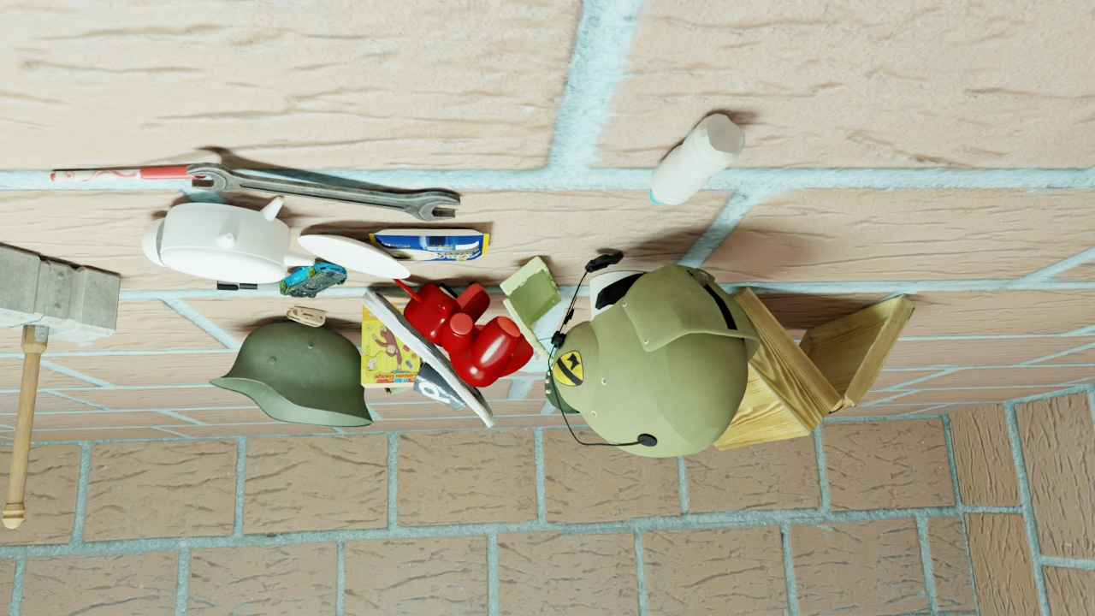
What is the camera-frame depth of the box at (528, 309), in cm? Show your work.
Edges: (502, 281), (547, 359)
Physical span across the line of sight ≈ 12.5 cm
Apparent span = √((547 - 502)² + (359 - 281)²) = 90 px
Focal length ≈ 780 px
Distance from the camera = focal length · physical span / apparent span = 780 · 12.5 / 90 = 108.3 cm
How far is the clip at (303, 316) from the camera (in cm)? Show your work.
Edges: (286, 312), (325, 320)
Physical span across the line of sight ≈ 6.2 cm
Apparent span = √((325 - 286)² + (320 - 312)²) = 40 px
Distance from the camera = focal length · physical span / apparent span = 780 · 6.2 / 40 = 120.9 cm
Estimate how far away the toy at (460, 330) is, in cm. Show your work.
Edges: (395, 279), (492, 383)
Physical span across the line of sight ≈ 20.3 cm
Apparent span = √((492 - 395)² + (383 - 279)²) = 142 px
Distance from the camera = focal length · physical span / apparent span = 780 · 20.3 / 142 = 111.5 cm
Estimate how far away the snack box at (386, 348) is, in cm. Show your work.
Edges: (365, 307), (365, 387)
Physical span across the line of sight ≈ 12.6 cm
Apparent span = 387 - 307 = 80 px
Distance from the camera = focal length · physical span / apparent span = 780 · 12.6 / 80 = 122.8 cm
